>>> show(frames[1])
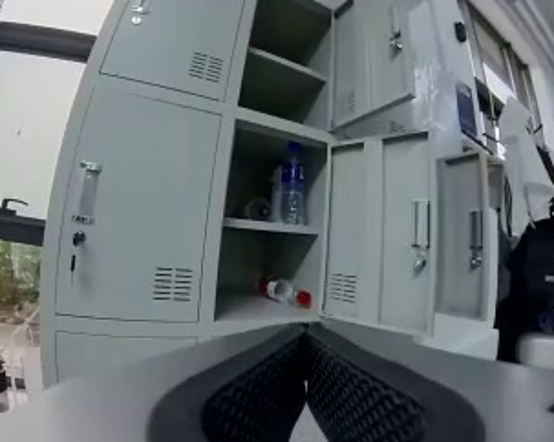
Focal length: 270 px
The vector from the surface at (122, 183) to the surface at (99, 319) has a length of 24.8 cm.
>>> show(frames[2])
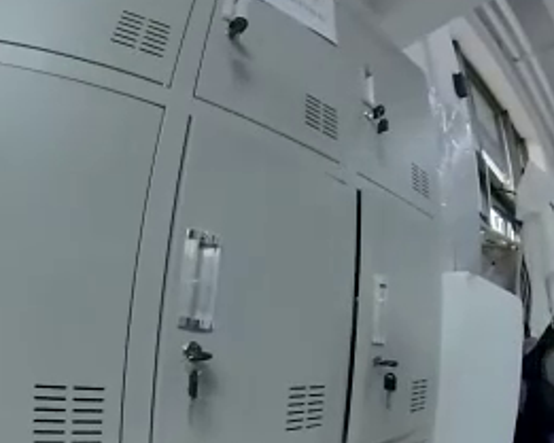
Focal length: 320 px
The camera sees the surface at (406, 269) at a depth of 58.3 cm.
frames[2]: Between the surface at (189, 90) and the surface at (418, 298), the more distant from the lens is the surface at (418, 298).
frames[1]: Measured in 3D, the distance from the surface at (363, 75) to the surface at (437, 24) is 215.4 cm.
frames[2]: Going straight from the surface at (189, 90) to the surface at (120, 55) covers 9.5 cm.
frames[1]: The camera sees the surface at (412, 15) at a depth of 163.3 cm.
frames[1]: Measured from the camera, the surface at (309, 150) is 76.1 cm away.
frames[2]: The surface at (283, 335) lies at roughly 38.8 cm from the camera.
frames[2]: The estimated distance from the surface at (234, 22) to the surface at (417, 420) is 75.0 cm.
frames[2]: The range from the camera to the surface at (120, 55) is 36.5 cm.
